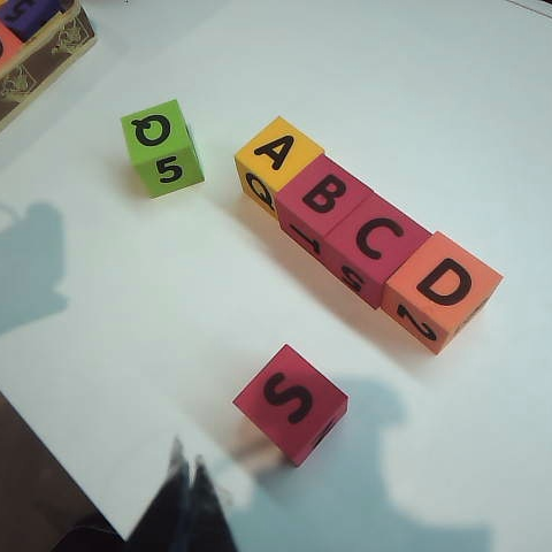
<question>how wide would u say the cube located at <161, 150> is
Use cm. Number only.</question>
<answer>5.1</answer>
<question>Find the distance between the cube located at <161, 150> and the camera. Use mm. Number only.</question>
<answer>416</answer>
